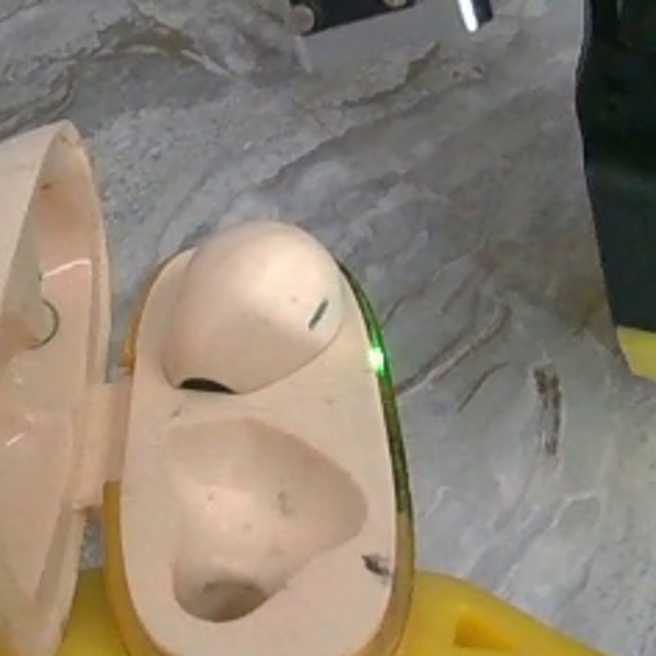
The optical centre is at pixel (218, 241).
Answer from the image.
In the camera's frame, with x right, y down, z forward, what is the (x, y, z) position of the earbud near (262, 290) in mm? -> [3, 4, 84]
